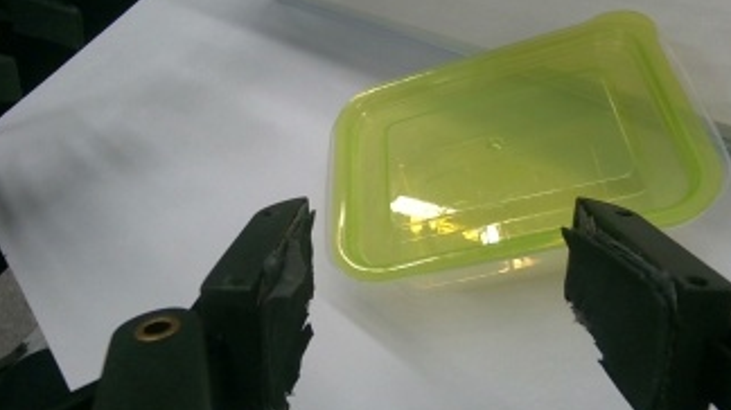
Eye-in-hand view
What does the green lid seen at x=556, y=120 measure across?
15.2 cm.
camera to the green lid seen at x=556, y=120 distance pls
23.2 cm.
